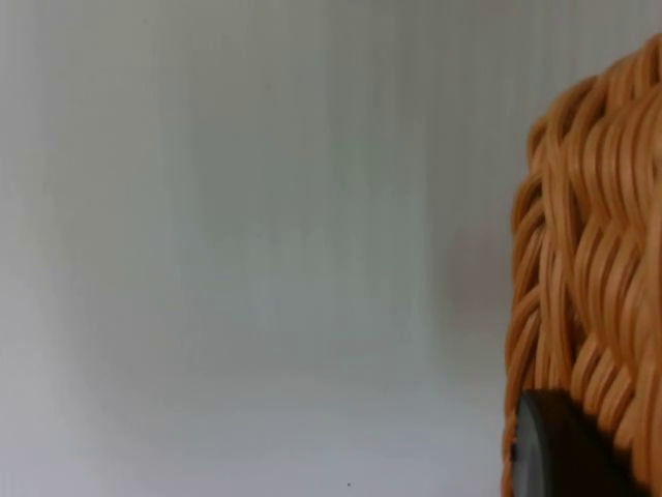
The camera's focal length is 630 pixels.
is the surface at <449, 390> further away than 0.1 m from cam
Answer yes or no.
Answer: yes
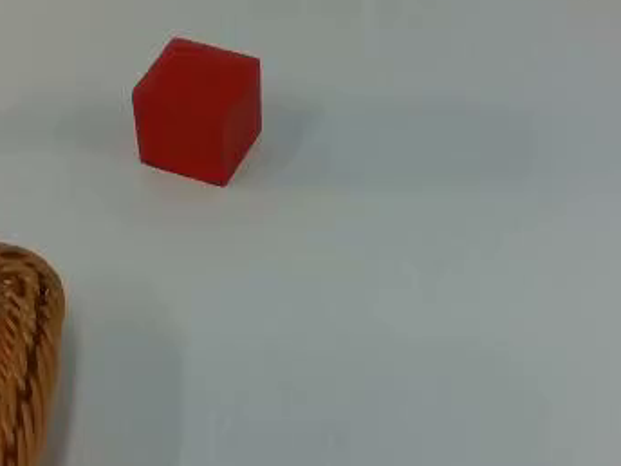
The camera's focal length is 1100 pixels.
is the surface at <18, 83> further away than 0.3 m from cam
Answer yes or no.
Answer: yes
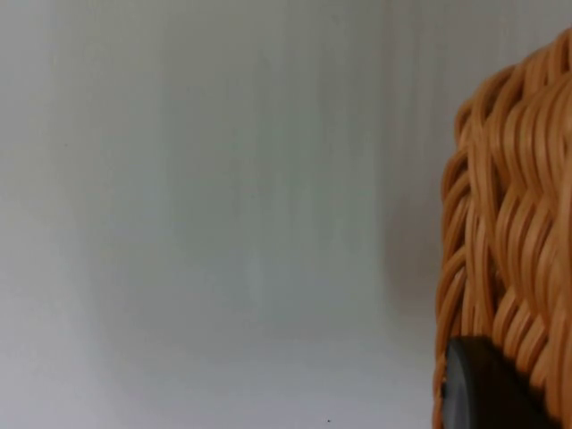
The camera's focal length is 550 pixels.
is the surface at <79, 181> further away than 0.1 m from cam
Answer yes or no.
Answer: yes
